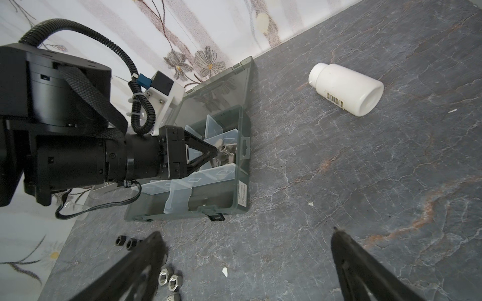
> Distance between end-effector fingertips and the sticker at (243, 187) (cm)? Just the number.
19.1
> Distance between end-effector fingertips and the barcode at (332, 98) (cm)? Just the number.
25.0
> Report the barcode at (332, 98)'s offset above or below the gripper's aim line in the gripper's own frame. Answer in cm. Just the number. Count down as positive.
-3.1
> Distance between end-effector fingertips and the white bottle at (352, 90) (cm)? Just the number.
23.9
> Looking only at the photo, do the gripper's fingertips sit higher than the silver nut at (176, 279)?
yes
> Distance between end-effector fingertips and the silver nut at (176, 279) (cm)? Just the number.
27.7
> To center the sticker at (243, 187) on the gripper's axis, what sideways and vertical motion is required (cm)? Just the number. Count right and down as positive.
-0.4, 9.7
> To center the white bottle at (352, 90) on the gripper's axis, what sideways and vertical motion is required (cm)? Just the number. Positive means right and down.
14.7, -4.7
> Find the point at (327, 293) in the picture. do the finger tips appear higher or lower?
higher
